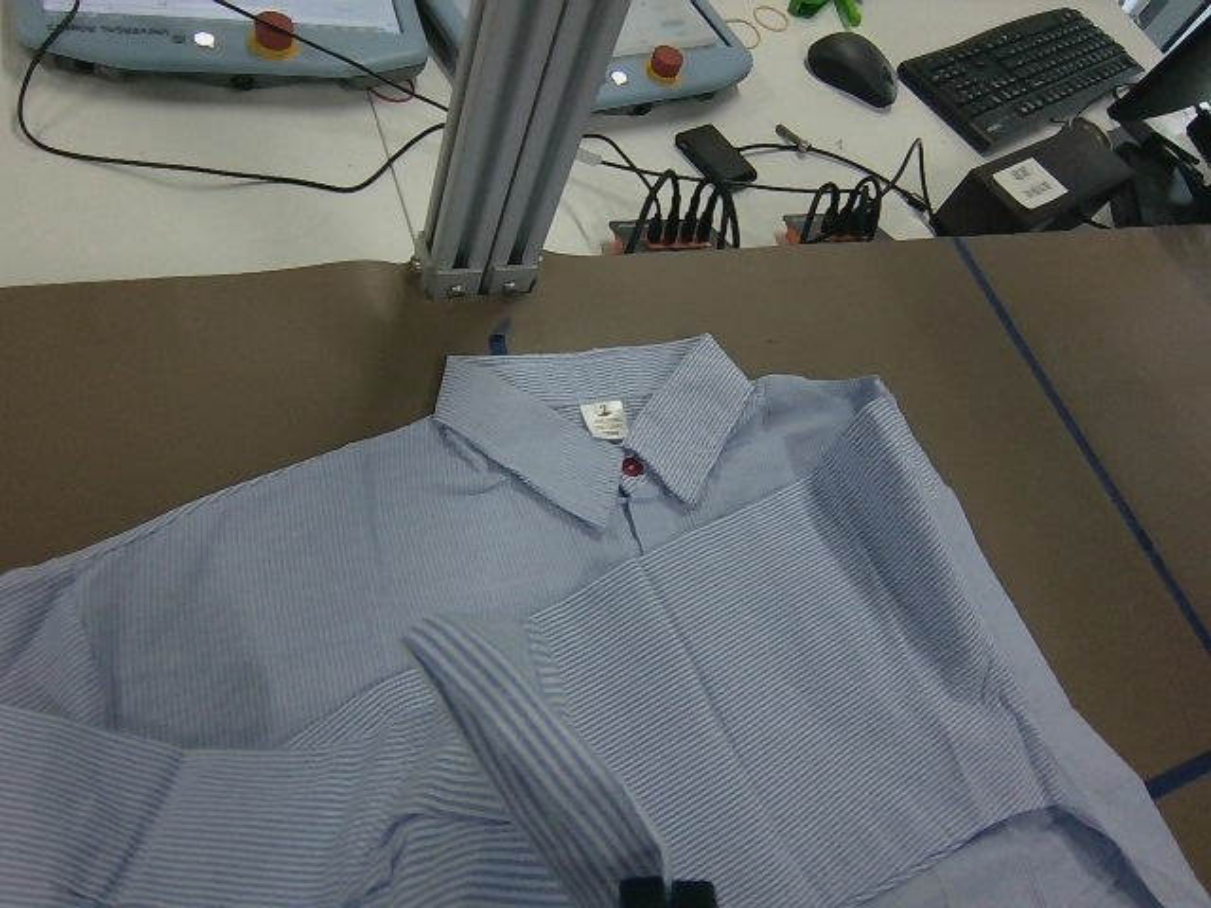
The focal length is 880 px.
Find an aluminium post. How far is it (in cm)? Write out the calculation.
Position in the image: (502, 152)
Edge pixels: (448, 120), (571, 162)
Span in pixels = √((571 - 448)² + (162 - 120)²) = 130 px
True span ≈ 6.4 cm
Depth = focal length × true span / span in pixels = 880 × 6.4 / 130 = 43.3 cm
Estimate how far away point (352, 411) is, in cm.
45.2
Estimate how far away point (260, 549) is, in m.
0.400
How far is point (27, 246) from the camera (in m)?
0.565
